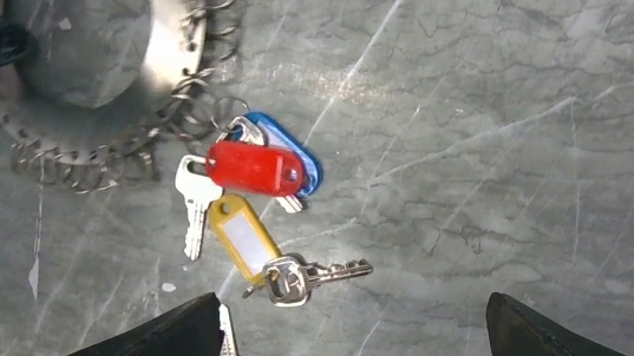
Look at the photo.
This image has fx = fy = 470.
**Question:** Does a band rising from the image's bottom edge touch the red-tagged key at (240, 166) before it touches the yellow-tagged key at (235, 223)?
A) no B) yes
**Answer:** A

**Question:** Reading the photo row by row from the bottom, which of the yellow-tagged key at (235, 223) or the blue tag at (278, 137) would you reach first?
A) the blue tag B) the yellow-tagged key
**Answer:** B

